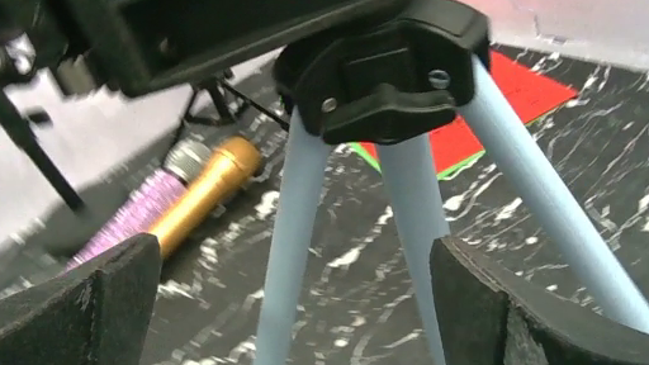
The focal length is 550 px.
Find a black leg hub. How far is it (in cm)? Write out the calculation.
Pixel: (374, 84)
Edge pixels: (297, 111), (488, 41)
Span in the image = sqrt((488 - 297)**2 + (111 - 41)**2) = 203 px
Real span ~ 5.5 cm
Distance = focal length * real span / span in the image = 550 * 5.5 / 203 = 14.9 cm
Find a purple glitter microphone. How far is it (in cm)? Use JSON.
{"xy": [161, 189], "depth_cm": 58.1}
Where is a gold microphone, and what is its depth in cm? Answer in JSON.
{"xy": [232, 164], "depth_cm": 58.2}
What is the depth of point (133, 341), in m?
0.13
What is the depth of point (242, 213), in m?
0.57
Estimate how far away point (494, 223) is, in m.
0.47
